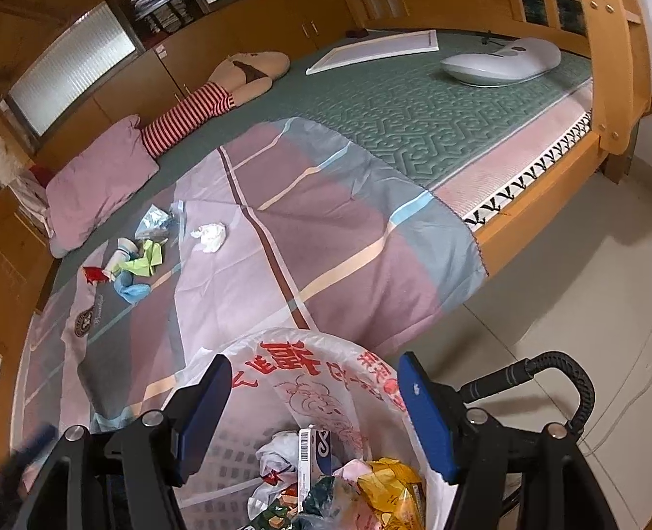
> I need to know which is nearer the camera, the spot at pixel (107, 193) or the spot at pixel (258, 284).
The spot at pixel (258, 284).
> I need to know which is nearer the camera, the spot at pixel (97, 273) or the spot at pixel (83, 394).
The spot at pixel (83, 394).
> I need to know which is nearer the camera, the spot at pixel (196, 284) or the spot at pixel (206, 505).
The spot at pixel (206, 505).
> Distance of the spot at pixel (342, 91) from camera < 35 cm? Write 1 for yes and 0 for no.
0
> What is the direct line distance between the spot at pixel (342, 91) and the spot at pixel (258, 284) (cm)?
61.0 cm.
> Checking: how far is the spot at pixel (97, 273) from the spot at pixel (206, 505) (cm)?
54.5 cm.
